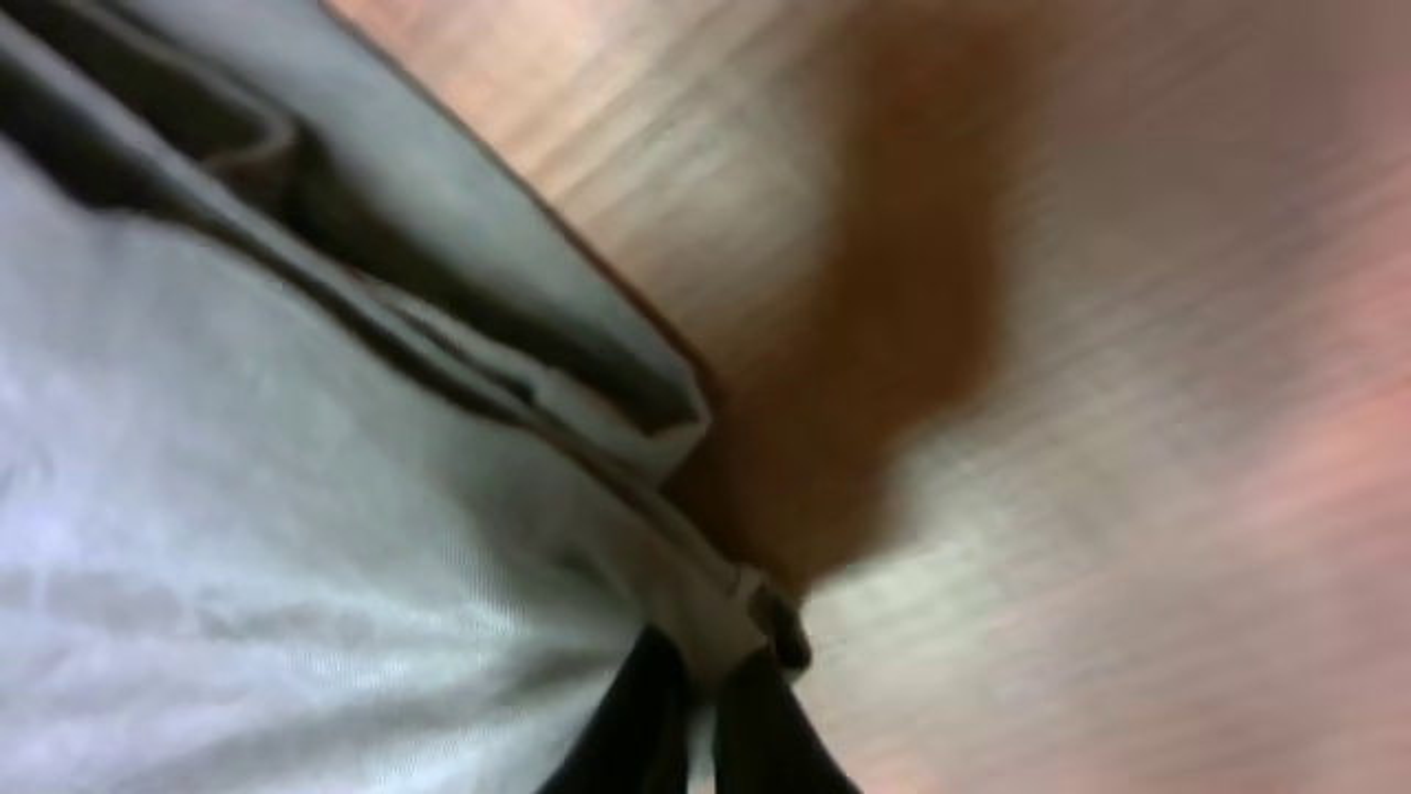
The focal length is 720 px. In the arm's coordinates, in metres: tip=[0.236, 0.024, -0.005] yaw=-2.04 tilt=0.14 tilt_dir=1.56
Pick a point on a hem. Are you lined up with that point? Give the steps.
Hem: pixel (717, 640)
Where the gripper would land: (704, 617)
Offset right in the picture ≈ 0.004 m
Offset up in the picture ≈ 0.009 m, after correcting for the viewing angle (in raw pixels, the point is below the landing spot)
Picture right, in the arm's axes = (cos(yaw), sin(yaw)) = (cos(-2.04), sin(-2.04)) = (-0.452, -0.892)
Picture up, in the arm's axes = (-sin(yaw), cos(yaw)) = (0.892, -0.452)
Move = offset right × picture right + offset up × picture up = 0.004 × (-0.452, -0.892) + 0.009 × (0.892, -0.452) = (0.006, -0.008) m
Goal = tip + move = (0.236, 0.024) + (0.006, -0.008) = (0.242, 0.016) m
Length of the move = √(0.006² + (-0.008)²) = 0.010 m
Lined up (within 0.02 m)? 0.010 < 0.02, so yes
